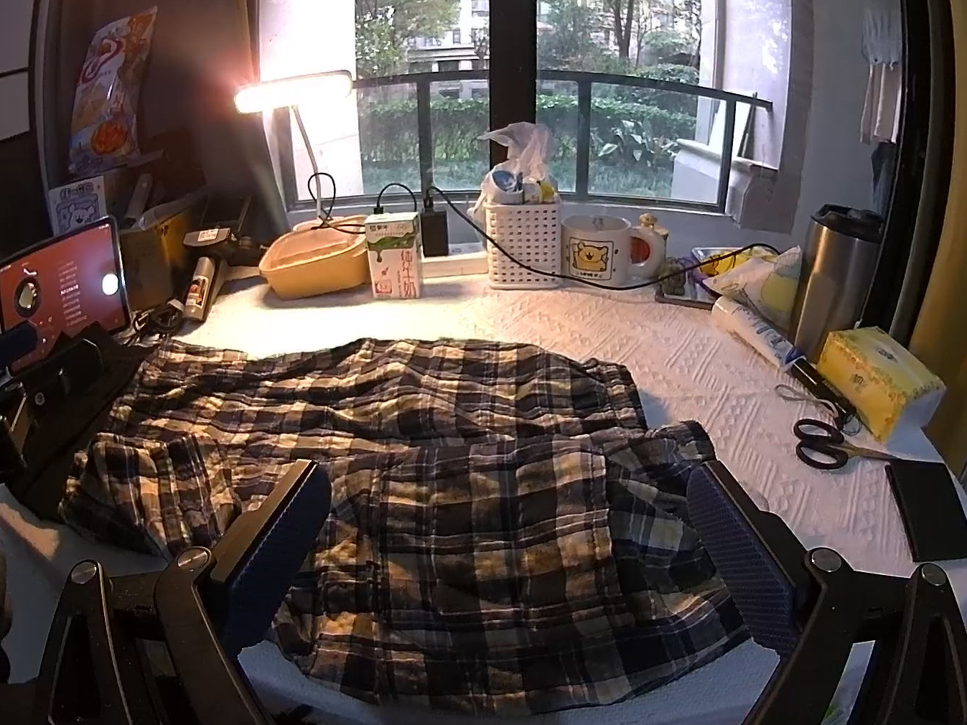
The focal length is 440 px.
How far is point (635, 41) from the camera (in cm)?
203.3
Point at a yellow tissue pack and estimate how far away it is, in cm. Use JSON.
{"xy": [876, 377], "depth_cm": 28.8}
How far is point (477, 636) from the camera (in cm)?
16.9
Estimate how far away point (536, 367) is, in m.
0.363
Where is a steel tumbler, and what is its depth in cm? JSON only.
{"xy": [833, 273], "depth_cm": 34.7}
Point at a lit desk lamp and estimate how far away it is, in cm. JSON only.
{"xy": [294, 90], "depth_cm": 42.7}
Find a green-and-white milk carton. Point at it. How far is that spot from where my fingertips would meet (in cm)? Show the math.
Where the fingertips would meet: pixel (513, 463), depth ≈ 12.9 cm
Green-and-white milk carton: pixel (395, 255), depth ≈ 52.5 cm
Ahead = object depth - fingertip depth = 52.5 - 12.9 = 39.6 cm
Right of the fingertips ≈ -14.1 cm
Down from the fingertips ≈ -14.1 cm
Straight-line distance = √(ahead² + right² + down²) = √(39.6² + (-14.1)² + (-14.1)²) = 44.3 cm
